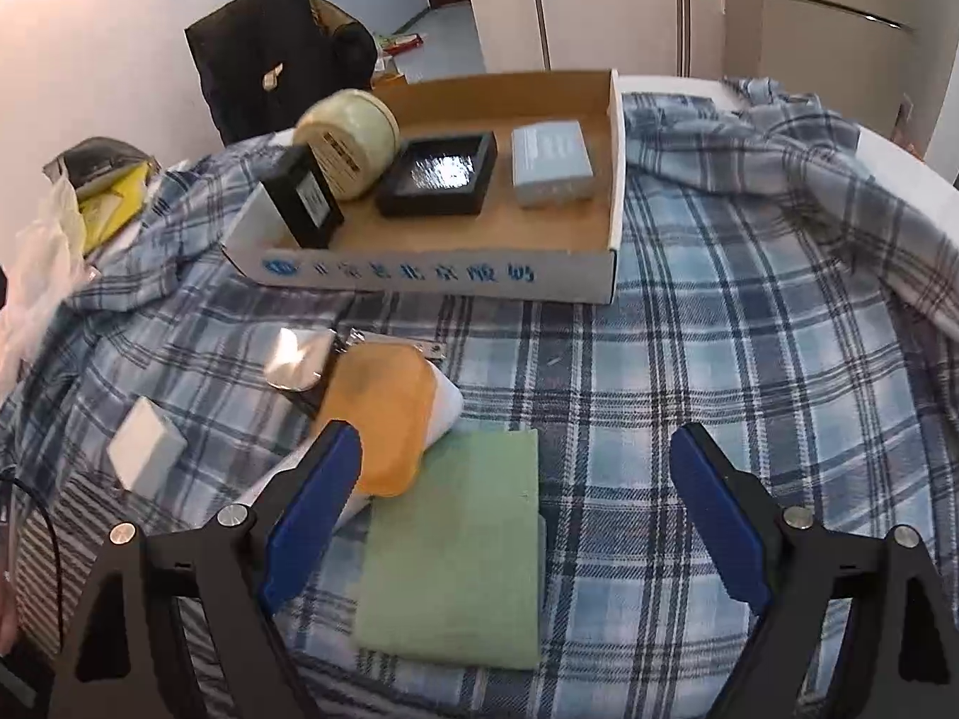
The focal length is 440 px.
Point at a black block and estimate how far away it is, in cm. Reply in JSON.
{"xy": [305, 204], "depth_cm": 23.7}
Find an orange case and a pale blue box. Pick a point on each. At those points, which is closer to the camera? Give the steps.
Orange case: pixel (379, 416), depth ≈ 15.0 cm
Pale blue box: pixel (553, 161), depth ≈ 25.1 cm
Comparison: 15.0 < 25.1
Answer: orange case
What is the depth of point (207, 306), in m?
0.242
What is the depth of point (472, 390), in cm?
19.3
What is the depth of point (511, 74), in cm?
29.4
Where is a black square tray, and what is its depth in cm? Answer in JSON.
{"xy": [439, 175], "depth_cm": 27.1}
